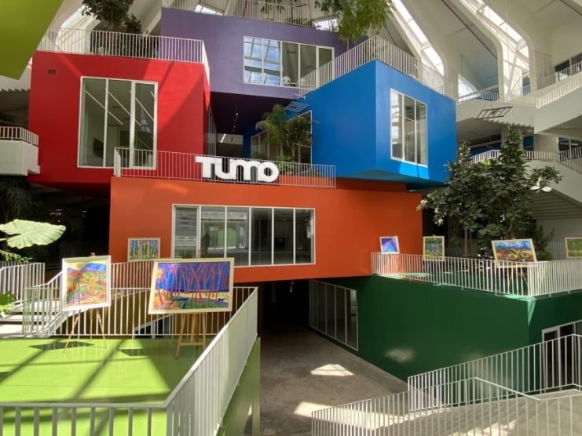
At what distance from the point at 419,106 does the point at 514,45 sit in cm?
1227

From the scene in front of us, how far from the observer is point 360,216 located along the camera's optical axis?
1397cm

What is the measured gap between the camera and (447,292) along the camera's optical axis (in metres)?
10.7

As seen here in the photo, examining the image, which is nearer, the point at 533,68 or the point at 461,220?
the point at 461,220

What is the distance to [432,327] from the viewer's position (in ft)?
36.4

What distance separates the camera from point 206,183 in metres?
11.6

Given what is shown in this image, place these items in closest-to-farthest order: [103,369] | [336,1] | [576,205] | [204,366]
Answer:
[204,366]
[103,369]
[576,205]
[336,1]

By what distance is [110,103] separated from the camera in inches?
522

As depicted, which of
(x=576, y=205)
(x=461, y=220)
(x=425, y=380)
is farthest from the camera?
(x=576, y=205)

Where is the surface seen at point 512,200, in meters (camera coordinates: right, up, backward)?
(7.34, 0.59, -11.82)

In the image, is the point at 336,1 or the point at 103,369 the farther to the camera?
the point at 336,1

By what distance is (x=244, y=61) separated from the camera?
17.6 metres

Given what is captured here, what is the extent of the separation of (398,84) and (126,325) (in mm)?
12054

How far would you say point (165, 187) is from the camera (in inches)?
436

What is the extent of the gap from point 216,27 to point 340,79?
23.7 ft

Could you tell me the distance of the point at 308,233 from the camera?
13.2m

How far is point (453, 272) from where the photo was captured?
10802 millimetres

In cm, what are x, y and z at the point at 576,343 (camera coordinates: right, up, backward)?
(799, -353, -997)

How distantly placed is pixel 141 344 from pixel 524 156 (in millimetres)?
13580

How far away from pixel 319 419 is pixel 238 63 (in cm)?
1536

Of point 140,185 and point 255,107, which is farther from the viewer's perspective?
point 255,107

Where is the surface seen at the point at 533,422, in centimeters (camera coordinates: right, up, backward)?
(438, -368, -644)

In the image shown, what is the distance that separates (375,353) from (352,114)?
9001mm
